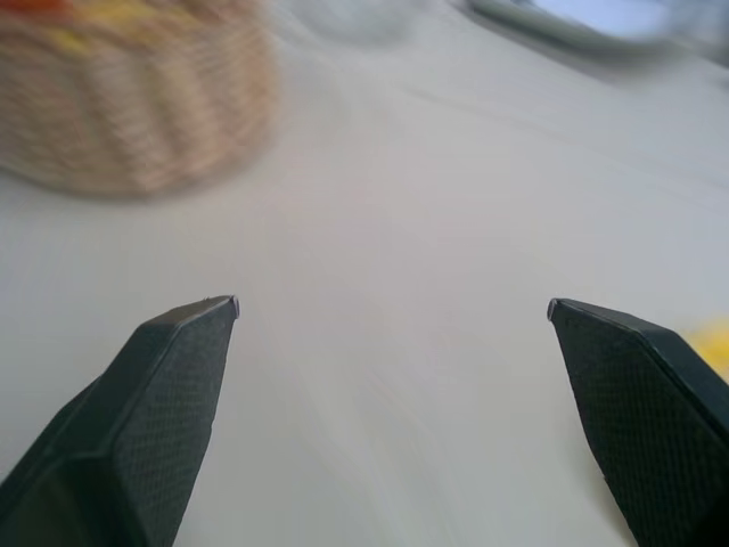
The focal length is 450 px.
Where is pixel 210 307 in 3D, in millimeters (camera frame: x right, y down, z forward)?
(-29, 7, 89)

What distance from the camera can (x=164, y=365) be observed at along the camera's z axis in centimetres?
6.6

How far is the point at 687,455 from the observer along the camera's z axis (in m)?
0.060

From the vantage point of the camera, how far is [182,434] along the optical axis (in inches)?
2.81

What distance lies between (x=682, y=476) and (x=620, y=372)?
0.018 meters

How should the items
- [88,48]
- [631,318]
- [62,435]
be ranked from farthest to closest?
[88,48] → [631,318] → [62,435]

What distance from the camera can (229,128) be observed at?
10.76 inches

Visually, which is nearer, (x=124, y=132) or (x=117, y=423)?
(x=117, y=423)

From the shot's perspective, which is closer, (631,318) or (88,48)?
(631,318)

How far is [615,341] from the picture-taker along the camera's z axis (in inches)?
3.03

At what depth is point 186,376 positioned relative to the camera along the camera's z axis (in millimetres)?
73

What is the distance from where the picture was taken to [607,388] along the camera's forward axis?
0.079 m

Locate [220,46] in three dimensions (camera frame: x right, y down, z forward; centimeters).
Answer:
(-7.5, -12.3, 24.4)

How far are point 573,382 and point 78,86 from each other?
0.248 metres

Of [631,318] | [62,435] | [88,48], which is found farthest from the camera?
[88,48]

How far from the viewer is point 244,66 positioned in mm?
268

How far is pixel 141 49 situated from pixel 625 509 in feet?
0.822

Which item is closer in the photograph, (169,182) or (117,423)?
(117,423)

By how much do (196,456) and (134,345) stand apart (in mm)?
23

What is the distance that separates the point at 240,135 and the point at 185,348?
23.6 cm

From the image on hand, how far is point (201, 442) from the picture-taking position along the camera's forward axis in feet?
0.262

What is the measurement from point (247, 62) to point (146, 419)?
257mm

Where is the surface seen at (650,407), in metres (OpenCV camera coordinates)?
(0.044, 0.020, 0.067)
